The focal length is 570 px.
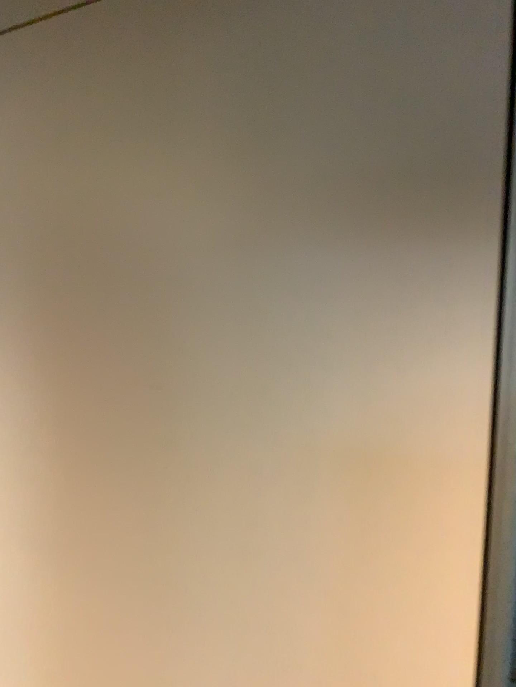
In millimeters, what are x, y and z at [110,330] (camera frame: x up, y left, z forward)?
(10, 251, 977)

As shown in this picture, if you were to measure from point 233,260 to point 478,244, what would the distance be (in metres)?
0.34

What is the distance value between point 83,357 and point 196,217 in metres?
0.34

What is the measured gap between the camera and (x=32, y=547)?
3.64 feet

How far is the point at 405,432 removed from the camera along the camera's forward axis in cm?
72

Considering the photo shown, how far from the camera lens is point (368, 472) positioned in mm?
744

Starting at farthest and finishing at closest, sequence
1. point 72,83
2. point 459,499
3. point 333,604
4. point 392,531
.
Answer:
point 72,83
point 333,604
point 392,531
point 459,499

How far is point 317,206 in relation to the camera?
767 millimetres

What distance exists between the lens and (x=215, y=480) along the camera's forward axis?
875 mm

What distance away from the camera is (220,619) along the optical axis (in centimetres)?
88

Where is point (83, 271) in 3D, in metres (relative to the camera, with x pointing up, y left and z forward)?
(0.11, 0.31, 1.00)

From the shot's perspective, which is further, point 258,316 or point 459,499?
point 258,316

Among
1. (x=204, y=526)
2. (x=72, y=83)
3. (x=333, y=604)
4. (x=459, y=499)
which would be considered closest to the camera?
(x=459, y=499)

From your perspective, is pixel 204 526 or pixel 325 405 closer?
pixel 325 405

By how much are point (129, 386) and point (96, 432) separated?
0.12 metres

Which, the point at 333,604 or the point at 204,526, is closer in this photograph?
the point at 333,604

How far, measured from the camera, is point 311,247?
2.54ft

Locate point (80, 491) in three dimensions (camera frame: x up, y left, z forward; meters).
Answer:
(-0.28, 0.32, 1.04)

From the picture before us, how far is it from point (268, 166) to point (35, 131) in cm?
51

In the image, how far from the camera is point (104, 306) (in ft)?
3.22

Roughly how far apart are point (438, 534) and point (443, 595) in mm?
76

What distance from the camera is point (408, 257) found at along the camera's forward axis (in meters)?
0.70

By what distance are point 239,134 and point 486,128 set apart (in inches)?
13.3
